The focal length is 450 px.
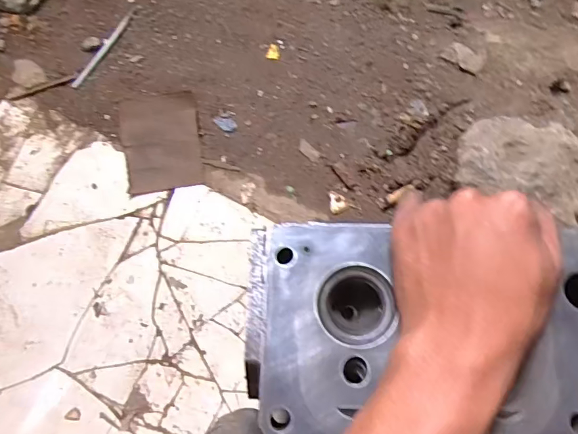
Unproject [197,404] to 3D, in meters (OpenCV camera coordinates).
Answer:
(-0.081, 0.166, 0.402)

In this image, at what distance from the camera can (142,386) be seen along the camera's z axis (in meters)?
0.404

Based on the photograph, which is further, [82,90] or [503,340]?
[82,90]

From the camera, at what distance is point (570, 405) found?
264 mm

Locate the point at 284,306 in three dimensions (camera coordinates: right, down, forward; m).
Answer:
(-0.003, 0.056, 0.284)

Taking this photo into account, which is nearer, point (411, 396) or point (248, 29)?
point (411, 396)

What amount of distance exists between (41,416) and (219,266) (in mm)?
195

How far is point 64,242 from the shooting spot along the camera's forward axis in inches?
16.83

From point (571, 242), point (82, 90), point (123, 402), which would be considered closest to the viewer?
point (571, 242)

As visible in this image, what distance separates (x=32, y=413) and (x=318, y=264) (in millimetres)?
293

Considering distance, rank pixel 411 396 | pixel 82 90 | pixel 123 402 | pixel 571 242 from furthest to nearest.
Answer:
pixel 82 90, pixel 123 402, pixel 571 242, pixel 411 396

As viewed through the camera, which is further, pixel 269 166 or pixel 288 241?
pixel 269 166

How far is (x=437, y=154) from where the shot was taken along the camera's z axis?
0.444 meters

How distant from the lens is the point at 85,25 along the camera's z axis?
1.550 feet

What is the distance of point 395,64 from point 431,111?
0.207 ft

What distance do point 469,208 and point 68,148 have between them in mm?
378

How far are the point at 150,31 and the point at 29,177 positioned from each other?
19.2 cm

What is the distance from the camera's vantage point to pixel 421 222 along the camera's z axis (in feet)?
0.871

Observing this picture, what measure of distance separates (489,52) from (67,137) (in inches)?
17.09

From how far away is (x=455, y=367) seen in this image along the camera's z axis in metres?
0.222

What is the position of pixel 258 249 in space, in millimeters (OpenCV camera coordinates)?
(-20, 21, 295)

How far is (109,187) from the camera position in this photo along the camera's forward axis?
437mm

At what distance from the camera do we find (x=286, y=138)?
0.450m
